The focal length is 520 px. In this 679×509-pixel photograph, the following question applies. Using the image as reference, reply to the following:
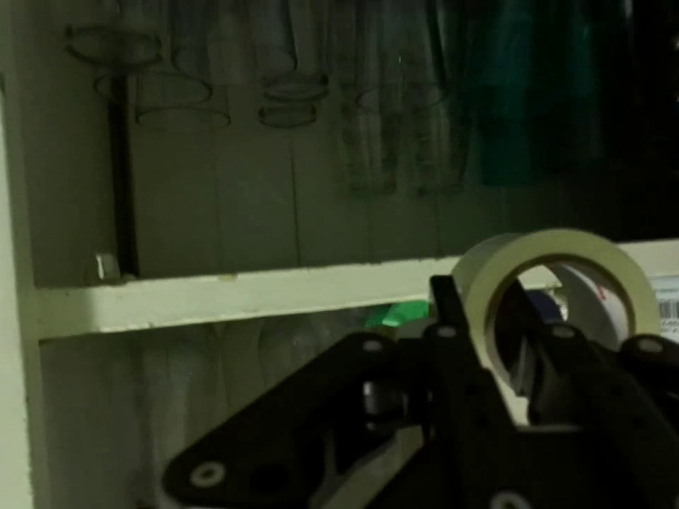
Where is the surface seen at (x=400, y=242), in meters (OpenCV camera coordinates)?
(0.072, -0.015, 0.605)

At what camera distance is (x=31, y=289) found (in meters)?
0.230

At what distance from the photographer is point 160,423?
48.0 cm

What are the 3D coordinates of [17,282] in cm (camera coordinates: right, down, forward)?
(-12.8, 1.1, 21.8)

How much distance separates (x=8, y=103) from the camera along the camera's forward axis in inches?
8.72

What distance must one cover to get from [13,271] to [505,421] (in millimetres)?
204

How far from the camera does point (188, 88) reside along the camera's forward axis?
1.392 feet

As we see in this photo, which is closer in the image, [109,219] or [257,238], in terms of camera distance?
[109,219]

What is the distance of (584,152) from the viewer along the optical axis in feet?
1.631

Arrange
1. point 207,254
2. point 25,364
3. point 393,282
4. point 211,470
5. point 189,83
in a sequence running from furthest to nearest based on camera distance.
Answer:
1. point 207,254
2. point 189,83
3. point 393,282
4. point 25,364
5. point 211,470

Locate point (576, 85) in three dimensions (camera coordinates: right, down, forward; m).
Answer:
(0.230, -0.163, 0.487)

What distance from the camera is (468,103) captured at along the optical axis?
1.749ft

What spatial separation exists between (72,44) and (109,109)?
21.2 centimetres

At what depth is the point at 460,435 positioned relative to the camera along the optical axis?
8.3 cm

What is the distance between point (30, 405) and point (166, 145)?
0.386 meters

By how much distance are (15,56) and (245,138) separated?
1.119 feet

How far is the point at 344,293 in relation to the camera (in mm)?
266

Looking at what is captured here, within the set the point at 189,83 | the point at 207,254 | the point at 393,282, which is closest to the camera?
the point at 393,282

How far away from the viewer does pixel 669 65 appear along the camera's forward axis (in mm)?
401

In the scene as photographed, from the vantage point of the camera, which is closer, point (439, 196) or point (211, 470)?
point (211, 470)

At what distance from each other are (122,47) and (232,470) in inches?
13.45

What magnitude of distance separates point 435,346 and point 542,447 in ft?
0.118

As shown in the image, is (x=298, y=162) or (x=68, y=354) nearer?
(x=68, y=354)
